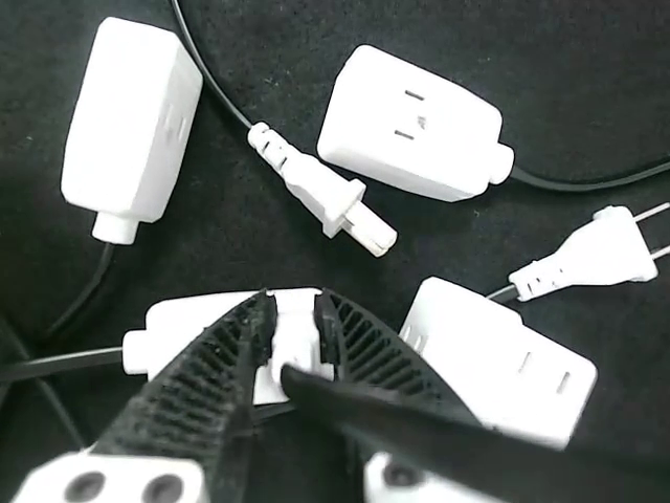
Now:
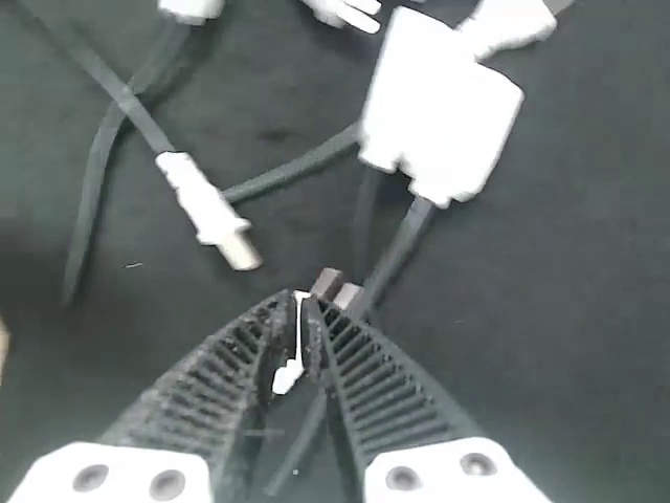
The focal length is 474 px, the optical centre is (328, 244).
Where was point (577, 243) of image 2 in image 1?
out of view
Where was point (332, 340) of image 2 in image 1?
on the gripper
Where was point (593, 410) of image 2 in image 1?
out of view
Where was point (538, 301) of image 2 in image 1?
out of view
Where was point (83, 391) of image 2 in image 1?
out of view
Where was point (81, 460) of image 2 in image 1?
on the gripper
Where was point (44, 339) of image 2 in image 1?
out of view
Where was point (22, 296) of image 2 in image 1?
out of view
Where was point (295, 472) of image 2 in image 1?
out of view
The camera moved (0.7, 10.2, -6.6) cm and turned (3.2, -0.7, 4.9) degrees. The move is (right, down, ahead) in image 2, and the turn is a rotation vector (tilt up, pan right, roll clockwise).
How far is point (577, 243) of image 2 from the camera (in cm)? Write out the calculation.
Same point in image 1: out of view, so can't triangulate
Depth: about 20.7 cm
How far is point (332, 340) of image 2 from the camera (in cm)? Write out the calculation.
Same point in image 1: it moves with the camera, so can't triangulate
Depth: about 11.4 cm
